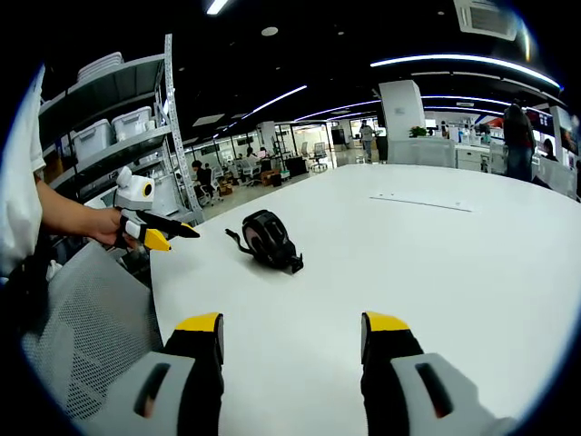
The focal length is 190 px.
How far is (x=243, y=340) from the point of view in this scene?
182 mm

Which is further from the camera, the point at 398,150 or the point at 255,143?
the point at 255,143

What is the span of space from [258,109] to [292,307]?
5687 mm

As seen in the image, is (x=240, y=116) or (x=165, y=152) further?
(x=240, y=116)

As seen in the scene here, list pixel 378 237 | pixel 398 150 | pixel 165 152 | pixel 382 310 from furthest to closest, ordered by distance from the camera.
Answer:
pixel 165 152 > pixel 398 150 > pixel 378 237 > pixel 382 310

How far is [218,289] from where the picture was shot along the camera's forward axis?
0.910ft

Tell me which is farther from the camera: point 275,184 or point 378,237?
point 275,184

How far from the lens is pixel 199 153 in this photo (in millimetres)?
4803

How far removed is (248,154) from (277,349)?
18.213ft

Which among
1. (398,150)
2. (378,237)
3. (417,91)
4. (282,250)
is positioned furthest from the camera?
(417,91)

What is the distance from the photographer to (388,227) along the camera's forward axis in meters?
0.34

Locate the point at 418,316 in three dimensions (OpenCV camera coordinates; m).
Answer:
(0.132, 0.098, 0.156)

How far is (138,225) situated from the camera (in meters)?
0.23

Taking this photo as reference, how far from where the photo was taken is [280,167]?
5.05 metres

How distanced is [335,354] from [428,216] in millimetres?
347

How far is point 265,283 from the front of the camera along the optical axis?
271mm

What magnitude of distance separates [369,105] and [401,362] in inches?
238.00

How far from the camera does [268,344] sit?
0.566 ft

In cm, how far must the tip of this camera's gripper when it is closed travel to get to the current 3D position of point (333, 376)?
7.7

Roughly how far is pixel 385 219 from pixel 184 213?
1083 mm

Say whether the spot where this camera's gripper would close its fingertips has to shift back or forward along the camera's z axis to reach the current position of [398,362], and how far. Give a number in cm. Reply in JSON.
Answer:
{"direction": "back", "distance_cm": 7.7}

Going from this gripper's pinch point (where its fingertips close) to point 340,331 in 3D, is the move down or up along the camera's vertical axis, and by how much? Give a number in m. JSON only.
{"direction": "down", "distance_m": 0.048}

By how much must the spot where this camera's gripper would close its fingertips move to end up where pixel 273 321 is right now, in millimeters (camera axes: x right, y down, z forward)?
(-27, 50, 78)

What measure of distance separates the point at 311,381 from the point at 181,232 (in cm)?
34.9

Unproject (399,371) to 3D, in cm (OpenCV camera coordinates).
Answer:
(3.6, 5.0, 4.3)

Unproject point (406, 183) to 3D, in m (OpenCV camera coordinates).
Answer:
(0.396, -0.147, 0.585)

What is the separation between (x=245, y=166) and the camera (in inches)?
199.16
